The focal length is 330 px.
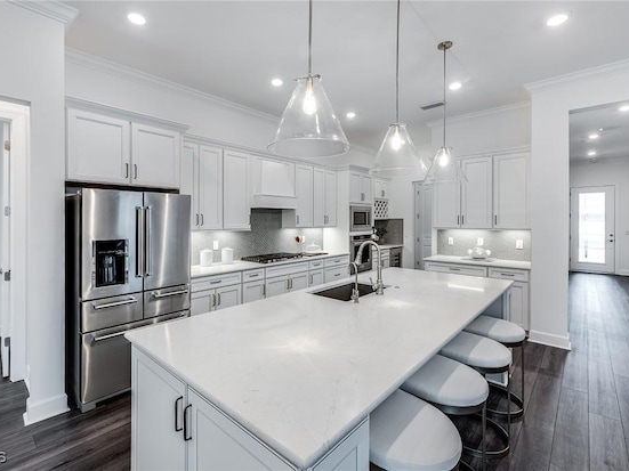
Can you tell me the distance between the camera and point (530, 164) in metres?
4.45

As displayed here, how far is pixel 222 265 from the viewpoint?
4.11 m

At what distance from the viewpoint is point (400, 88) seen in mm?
4018

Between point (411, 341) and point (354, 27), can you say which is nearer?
point (411, 341)

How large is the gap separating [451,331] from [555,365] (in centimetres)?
254

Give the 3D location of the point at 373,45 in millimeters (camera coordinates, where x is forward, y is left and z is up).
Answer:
(3046, -535, 1746)

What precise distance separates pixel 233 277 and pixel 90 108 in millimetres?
2130

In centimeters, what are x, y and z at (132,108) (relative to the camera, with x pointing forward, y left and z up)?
(342, 196, 136)

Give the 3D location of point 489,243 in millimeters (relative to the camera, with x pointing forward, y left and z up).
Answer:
(5099, -2607, -121)

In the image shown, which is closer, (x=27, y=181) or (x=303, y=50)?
(x=27, y=181)

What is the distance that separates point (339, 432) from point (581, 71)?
4583 millimetres

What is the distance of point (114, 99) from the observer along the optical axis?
327 cm

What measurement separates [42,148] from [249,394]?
2.44 metres

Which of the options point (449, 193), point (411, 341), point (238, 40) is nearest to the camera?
point (411, 341)

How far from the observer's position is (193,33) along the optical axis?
2.77m

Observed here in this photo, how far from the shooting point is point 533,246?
409 cm

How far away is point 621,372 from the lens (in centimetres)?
328

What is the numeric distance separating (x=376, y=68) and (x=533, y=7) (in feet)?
4.50

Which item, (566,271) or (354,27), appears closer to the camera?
(354,27)

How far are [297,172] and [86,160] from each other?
2903 mm

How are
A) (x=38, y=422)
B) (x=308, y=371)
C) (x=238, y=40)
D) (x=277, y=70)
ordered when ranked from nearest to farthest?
(x=308, y=371)
(x=38, y=422)
(x=238, y=40)
(x=277, y=70)

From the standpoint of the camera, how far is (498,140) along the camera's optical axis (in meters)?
4.87

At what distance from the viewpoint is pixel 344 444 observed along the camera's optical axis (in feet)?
3.22
